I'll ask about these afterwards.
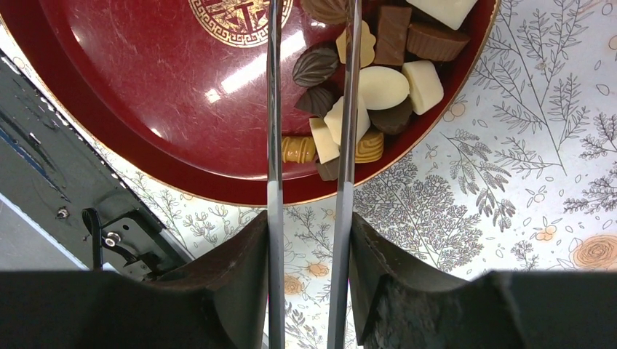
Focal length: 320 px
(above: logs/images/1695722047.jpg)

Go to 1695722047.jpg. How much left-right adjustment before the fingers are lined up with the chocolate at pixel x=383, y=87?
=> The side offset from the fingertips to the chocolate at pixel x=383, y=87 works out to 4.7cm to the right.
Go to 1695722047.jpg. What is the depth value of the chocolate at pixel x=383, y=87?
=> Relative to the camera, the chocolate at pixel x=383, y=87 sits at a depth of 20.2cm.
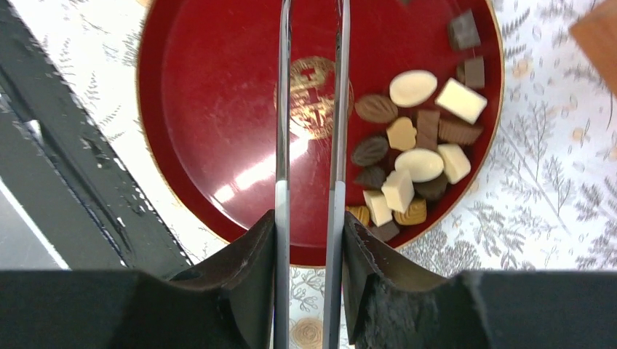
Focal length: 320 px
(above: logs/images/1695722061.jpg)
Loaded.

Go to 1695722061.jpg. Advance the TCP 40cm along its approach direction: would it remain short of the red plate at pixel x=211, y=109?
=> No
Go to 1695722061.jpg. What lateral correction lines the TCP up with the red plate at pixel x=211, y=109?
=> To be in line with the red plate at pixel x=211, y=109, the fingertips should slide 9.1cm to the left.
